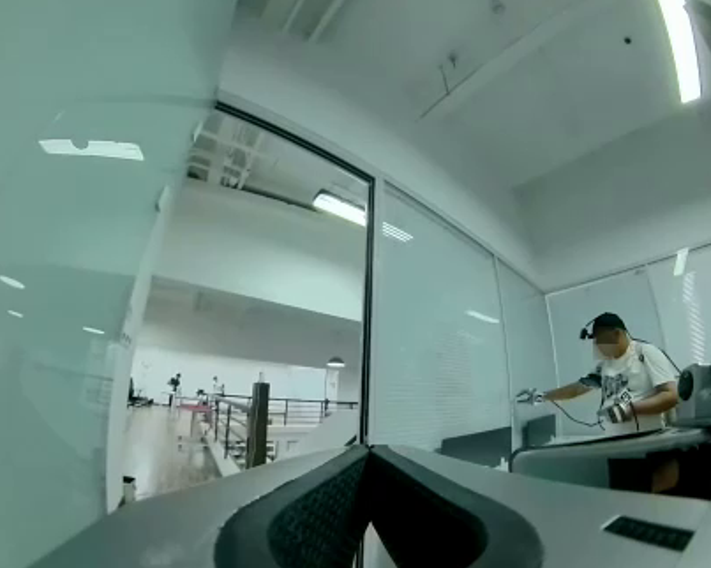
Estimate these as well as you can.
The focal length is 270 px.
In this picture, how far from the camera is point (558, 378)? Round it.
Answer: It's roughly 233 cm from the lens.
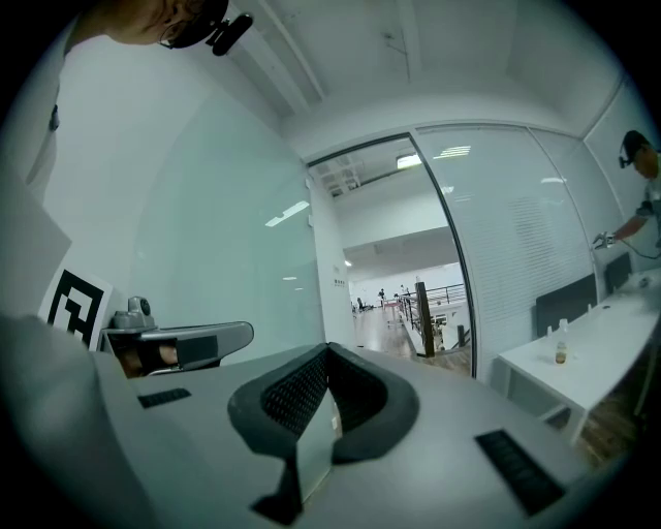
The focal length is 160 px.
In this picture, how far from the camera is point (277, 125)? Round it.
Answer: It's roughly 145 cm from the lens.
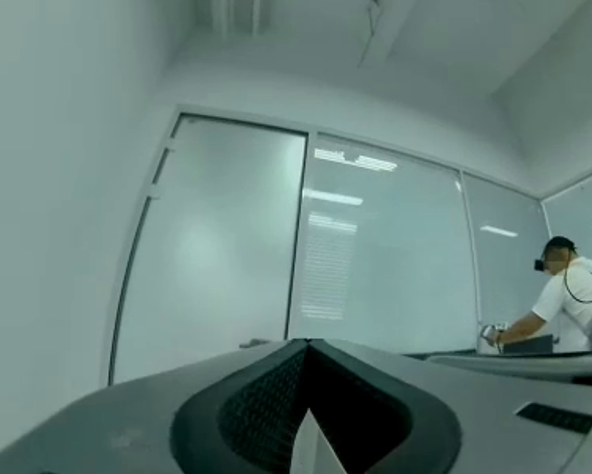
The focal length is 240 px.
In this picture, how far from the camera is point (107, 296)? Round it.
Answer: It's roughly 106 cm from the lens.
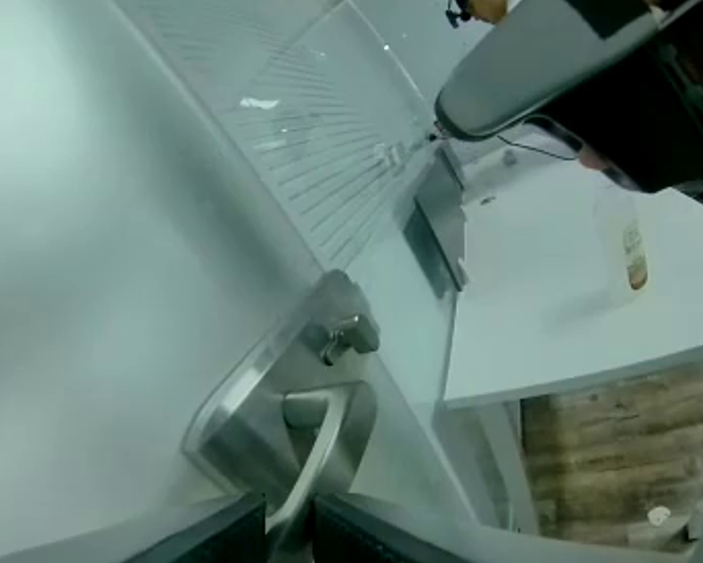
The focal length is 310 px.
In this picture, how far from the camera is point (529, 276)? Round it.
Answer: It's roughly 67 cm from the lens.
